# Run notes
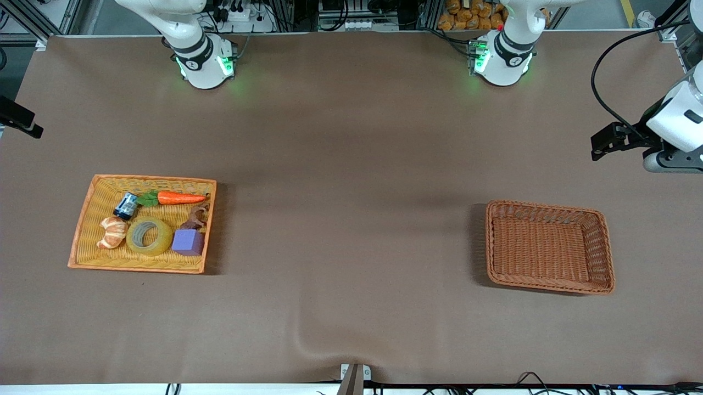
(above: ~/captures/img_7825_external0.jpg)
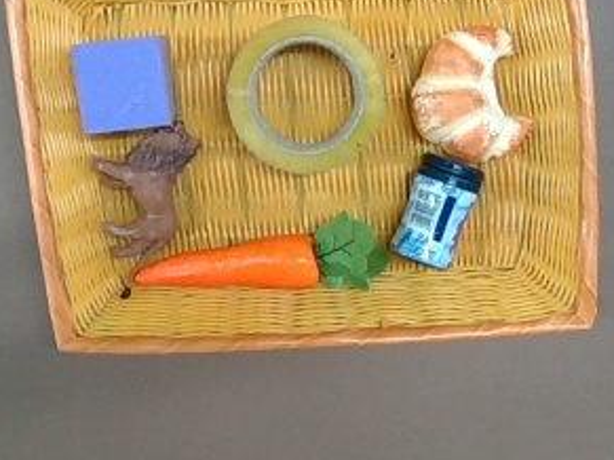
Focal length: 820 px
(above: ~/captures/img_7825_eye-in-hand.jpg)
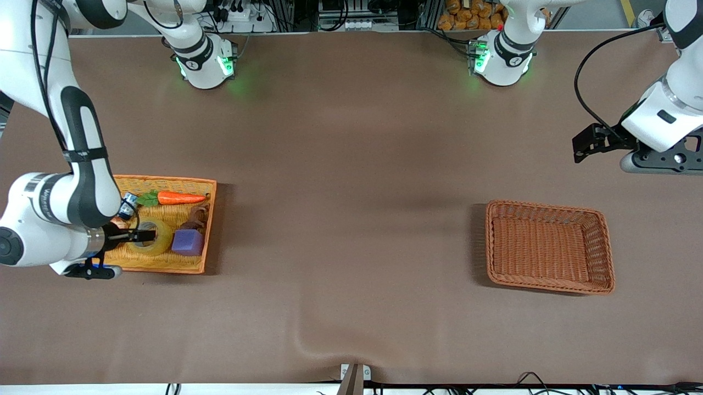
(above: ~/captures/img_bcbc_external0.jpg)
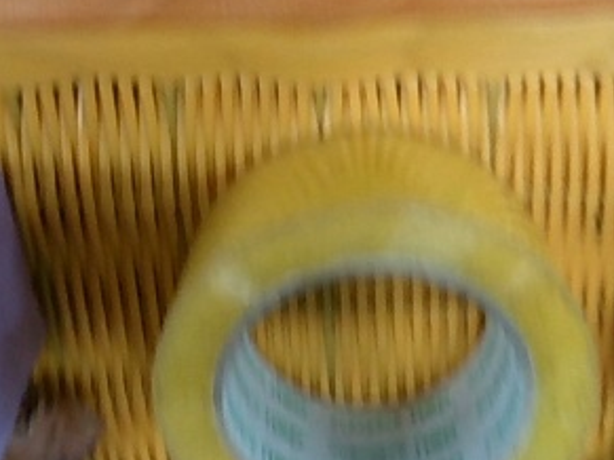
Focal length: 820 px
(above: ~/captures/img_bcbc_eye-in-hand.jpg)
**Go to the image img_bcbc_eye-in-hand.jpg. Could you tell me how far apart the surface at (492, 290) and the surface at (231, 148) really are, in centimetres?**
The estimated distance from the surface at (231, 148) to the surface at (492, 290) is 8.2 centimetres.

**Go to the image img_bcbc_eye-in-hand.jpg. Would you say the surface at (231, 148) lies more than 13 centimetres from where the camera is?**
Yes.

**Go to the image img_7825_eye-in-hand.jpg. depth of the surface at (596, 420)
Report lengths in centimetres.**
The surface at (596, 420) has a depth from the camera of 66.5 centimetres.

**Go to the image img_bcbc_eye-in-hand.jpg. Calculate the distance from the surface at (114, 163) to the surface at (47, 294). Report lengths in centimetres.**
Between the surface at (114, 163) and the surface at (47, 294), the distance is 4.9 centimetres.

